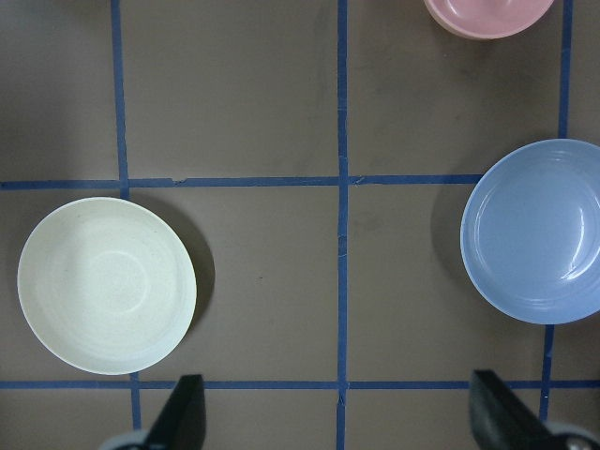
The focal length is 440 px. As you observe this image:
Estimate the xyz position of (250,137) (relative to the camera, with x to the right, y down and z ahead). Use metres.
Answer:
(-0.057, -0.097, 0.483)

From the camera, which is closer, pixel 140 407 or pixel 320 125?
pixel 320 125

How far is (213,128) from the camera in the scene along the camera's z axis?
48.3cm

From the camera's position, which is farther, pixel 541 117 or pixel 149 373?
pixel 149 373

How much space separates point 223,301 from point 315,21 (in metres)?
0.327

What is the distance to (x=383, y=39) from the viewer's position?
46.7 centimetres

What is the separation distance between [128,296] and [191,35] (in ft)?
0.986

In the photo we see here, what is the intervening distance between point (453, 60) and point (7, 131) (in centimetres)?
49.9

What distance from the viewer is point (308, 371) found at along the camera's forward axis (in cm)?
51.3

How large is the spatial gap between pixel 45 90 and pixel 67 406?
37.2 centimetres

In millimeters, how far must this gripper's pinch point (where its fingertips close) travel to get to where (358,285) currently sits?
344

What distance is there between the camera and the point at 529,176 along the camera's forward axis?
472mm

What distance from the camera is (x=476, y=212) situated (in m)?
0.475

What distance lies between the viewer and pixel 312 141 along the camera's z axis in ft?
1.580

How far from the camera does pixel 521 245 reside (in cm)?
48.3

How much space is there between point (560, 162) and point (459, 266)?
0.152m

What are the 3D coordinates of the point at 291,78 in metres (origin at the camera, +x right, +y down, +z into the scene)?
(-0.012, -0.160, 0.474)

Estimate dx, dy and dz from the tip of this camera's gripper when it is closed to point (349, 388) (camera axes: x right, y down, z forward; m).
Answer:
(0.044, 0.135, 0.354)

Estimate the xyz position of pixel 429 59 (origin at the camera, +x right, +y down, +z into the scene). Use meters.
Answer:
(0.137, -0.178, 0.468)

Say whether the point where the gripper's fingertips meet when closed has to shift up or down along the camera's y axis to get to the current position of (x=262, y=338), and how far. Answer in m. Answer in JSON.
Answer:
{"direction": "down", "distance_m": 0.075}

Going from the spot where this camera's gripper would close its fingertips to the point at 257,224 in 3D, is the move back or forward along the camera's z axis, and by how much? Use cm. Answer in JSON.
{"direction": "forward", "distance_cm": 33.4}

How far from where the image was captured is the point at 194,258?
1.640 feet

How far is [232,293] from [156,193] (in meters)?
0.143

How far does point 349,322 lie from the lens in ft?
1.656
